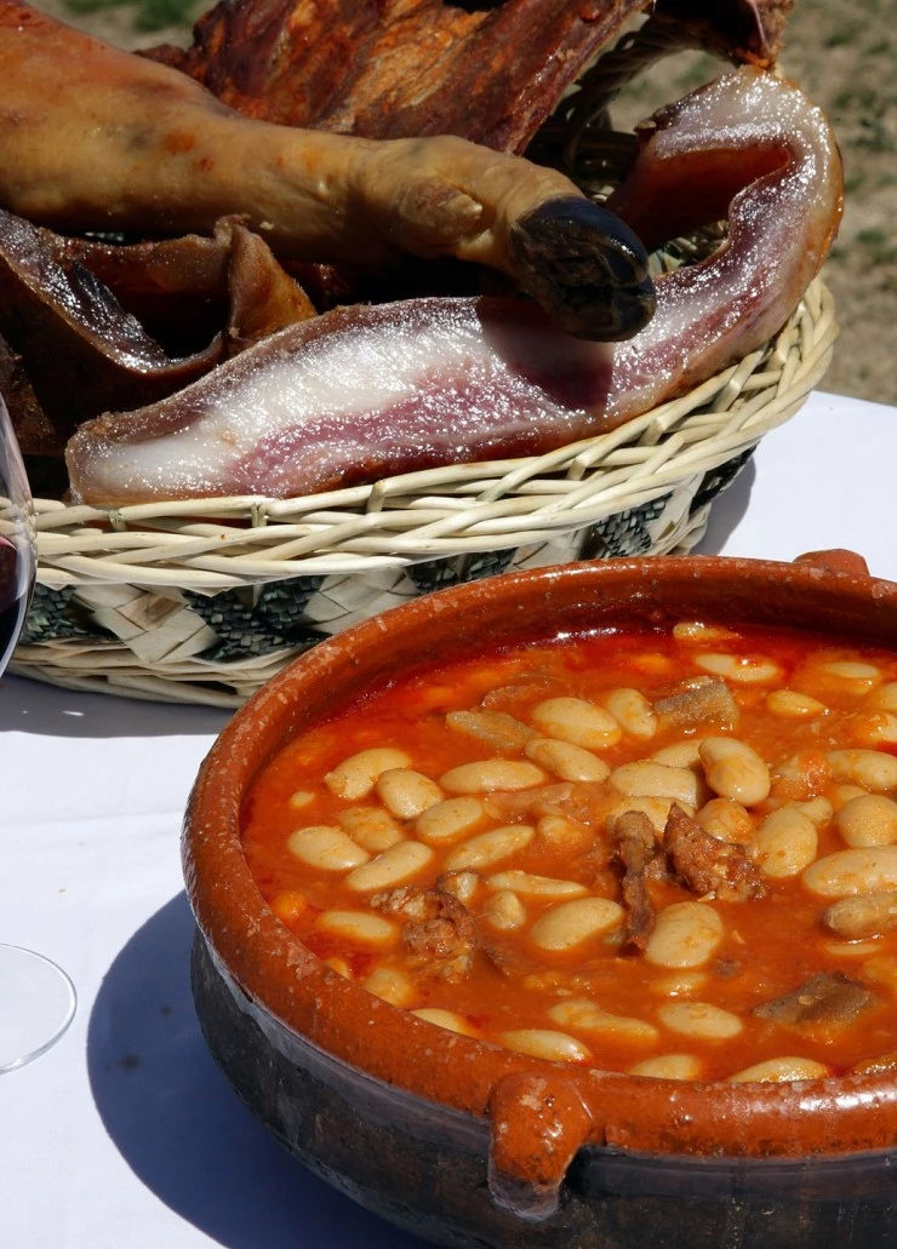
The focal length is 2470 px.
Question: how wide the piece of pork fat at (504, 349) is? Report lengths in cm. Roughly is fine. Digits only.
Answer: 6

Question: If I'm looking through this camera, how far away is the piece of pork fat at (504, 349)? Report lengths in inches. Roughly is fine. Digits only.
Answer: 36

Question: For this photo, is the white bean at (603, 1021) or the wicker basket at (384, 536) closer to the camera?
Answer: white bean

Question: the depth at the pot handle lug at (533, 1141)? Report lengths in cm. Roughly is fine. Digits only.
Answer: 59

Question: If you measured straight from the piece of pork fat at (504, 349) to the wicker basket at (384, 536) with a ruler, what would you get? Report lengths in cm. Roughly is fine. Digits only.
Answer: 9

